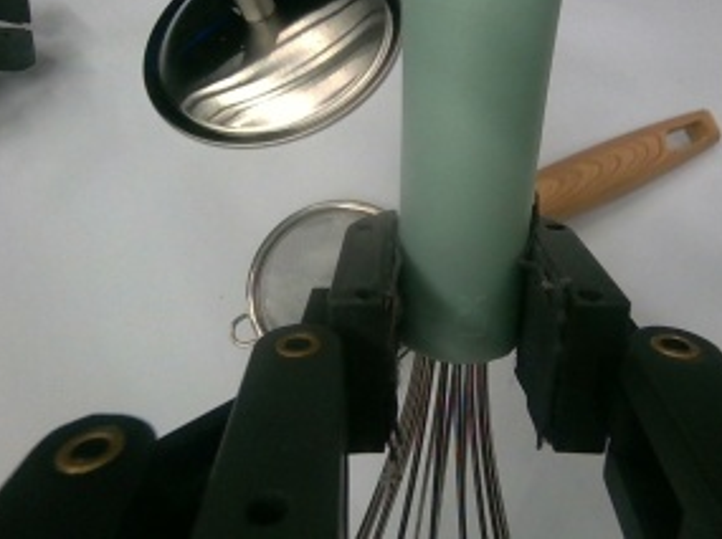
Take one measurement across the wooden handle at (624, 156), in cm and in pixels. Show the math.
Actual size ≈ 2.2 cm
Endpoints: (617, 138), (637, 188)
Apparent size = √((637 - 617)² + (188 - 138)²) = 54 px
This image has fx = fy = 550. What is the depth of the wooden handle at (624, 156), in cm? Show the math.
Distance from the camera = focal length × actual size / apparent size = 550 × 2.2 / 54 = 22.4 cm
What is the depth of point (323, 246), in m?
0.22
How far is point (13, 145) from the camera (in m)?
0.30
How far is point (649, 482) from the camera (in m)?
0.07
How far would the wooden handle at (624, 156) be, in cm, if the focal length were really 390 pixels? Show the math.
Distance from the camera = focal length × actual size / apparent size = 390 × 2.2 / 54 = 15.9 cm
